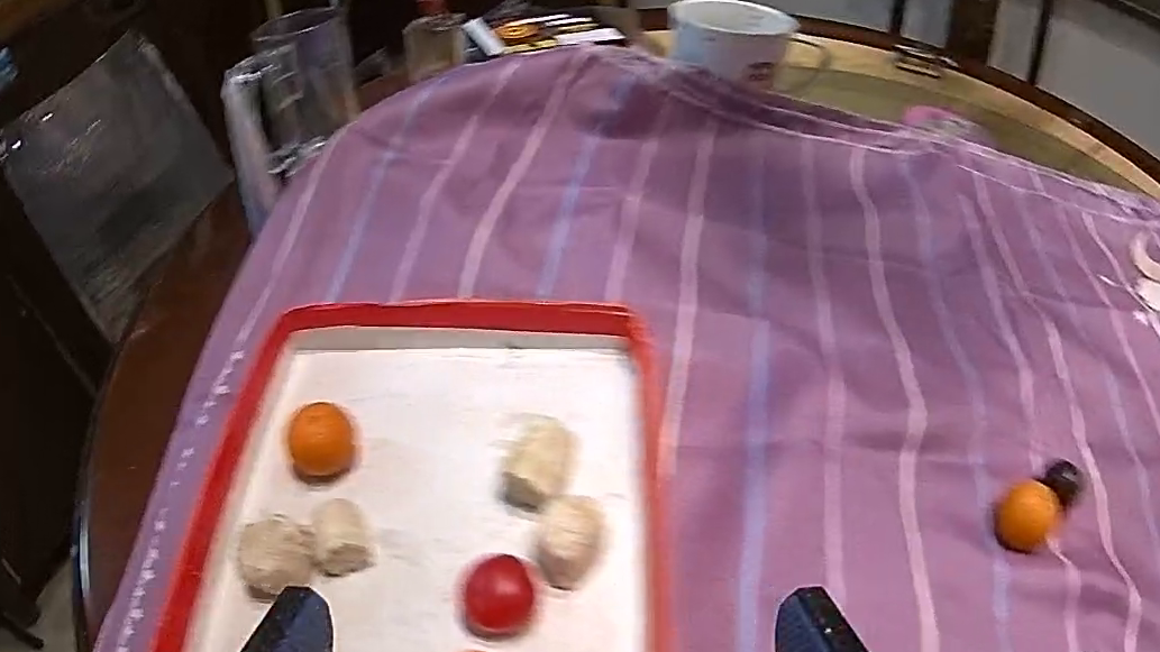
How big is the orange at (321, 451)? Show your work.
Real size ≈ 3.8 cm
Edges: (321, 402), (321, 480)
Apparent size = 480 - 402 = 78 px
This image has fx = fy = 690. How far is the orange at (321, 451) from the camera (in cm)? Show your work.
Distance = focal length × real size / apparent size = 690 × 3.8 / 78 = 33.6 cm
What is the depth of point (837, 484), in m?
0.31
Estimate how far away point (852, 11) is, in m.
1.33
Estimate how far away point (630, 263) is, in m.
0.40
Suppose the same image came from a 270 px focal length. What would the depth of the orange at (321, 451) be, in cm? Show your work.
Distance = focal length × real size / apparent size = 270 × 3.8 / 78 = 13.2 cm
